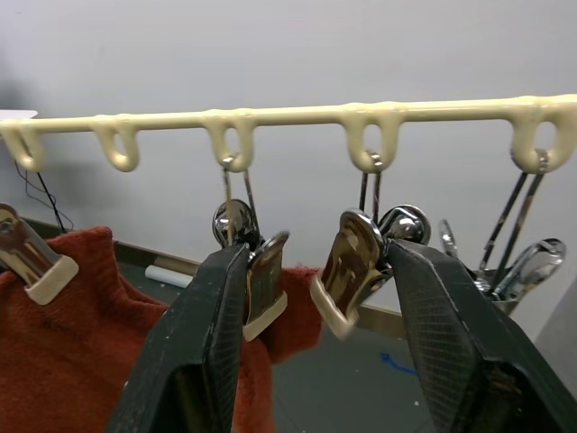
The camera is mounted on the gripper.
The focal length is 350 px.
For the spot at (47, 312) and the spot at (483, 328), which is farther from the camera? spot at (47, 312)
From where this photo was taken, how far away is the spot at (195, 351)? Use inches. 2.4
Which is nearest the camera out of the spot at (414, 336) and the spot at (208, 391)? spot at (208, 391)
